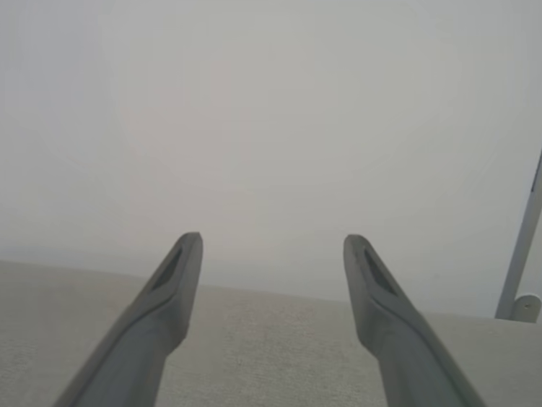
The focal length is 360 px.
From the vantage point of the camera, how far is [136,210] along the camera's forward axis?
23.87 inches

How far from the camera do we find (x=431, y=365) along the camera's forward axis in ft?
0.220

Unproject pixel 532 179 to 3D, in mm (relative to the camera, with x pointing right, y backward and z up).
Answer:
(358, -486, 33)

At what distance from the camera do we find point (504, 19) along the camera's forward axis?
407 millimetres

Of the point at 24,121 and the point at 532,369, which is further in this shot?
the point at 24,121

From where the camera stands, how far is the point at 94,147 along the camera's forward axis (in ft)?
1.866

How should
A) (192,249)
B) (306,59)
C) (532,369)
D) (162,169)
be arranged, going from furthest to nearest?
(162,169), (306,59), (532,369), (192,249)

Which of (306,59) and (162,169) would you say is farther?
(162,169)

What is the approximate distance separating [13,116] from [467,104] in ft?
2.256

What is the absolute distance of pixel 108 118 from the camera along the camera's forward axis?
1.784 ft

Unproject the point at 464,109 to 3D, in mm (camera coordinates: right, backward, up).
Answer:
(250, -457, 122)

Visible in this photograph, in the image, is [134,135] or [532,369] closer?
[532,369]

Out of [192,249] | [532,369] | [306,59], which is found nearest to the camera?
[192,249]

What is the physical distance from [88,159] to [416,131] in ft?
1.663

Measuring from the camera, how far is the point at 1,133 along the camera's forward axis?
0.588m

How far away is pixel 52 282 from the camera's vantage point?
1.545ft

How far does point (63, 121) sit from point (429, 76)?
0.547 meters

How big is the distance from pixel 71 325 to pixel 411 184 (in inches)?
18.02

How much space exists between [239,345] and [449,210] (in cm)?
35.4

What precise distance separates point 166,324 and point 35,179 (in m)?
0.663

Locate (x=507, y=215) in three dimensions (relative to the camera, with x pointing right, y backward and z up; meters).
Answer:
(0.334, -0.507, -0.017)

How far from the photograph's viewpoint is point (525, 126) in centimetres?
45.3

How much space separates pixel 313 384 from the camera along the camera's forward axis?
1.025 ft
